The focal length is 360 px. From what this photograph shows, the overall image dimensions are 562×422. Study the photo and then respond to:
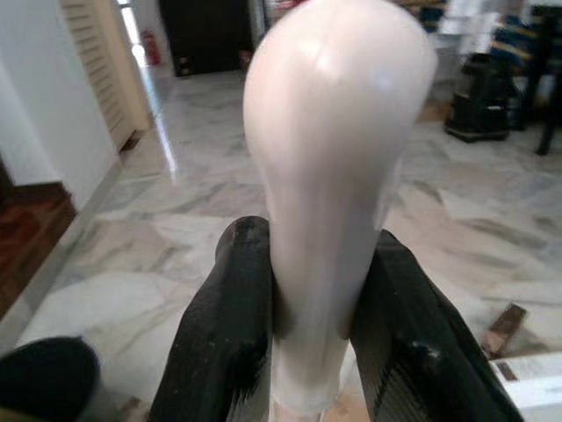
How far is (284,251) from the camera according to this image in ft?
0.22

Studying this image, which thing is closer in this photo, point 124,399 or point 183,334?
point 183,334

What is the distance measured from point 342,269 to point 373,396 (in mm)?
29

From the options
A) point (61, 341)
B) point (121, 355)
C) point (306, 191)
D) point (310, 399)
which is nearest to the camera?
point (306, 191)

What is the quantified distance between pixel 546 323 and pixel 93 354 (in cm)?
115.6

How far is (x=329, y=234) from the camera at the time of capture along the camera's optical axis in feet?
0.20

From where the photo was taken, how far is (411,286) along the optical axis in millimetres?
68

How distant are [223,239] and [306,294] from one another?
0.03m

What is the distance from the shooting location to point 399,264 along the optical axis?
0.07m

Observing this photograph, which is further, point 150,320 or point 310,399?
point 150,320

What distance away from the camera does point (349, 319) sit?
8.0 centimetres

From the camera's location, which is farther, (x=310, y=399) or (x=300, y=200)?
(x=310, y=399)

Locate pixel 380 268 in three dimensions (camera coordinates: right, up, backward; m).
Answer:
(0.019, -0.012, -0.072)

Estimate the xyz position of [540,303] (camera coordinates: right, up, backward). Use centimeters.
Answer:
(74.4, -27.1, -103.7)

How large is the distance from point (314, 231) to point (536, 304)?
49.02 inches

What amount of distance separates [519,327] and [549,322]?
8.8 centimetres

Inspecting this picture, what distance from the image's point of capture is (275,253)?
0.07m

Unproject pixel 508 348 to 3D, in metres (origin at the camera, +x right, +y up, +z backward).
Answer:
(0.588, -0.361, -0.934)

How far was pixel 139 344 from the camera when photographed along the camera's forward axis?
3.415 feet

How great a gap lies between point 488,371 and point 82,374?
948mm

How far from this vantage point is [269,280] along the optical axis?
6.6 cm

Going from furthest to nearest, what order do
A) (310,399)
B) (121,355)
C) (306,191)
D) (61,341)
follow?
(121,355) → (61,341) → (310,399) → (306,191)

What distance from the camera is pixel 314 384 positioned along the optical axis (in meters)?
0.10
